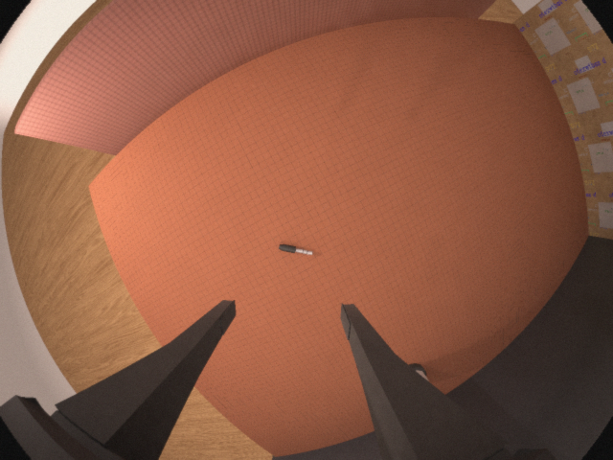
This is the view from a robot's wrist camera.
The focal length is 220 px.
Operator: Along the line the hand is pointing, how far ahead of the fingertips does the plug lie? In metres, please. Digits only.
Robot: 0.237
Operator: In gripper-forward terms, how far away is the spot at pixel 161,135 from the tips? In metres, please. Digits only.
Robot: 0.246
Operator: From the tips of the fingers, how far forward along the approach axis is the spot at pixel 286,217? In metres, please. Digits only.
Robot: 0.249
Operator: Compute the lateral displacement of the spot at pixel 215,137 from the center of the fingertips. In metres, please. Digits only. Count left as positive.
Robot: 0.153
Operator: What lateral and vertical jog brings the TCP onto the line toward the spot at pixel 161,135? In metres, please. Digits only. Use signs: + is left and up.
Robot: 0.279, 0.220
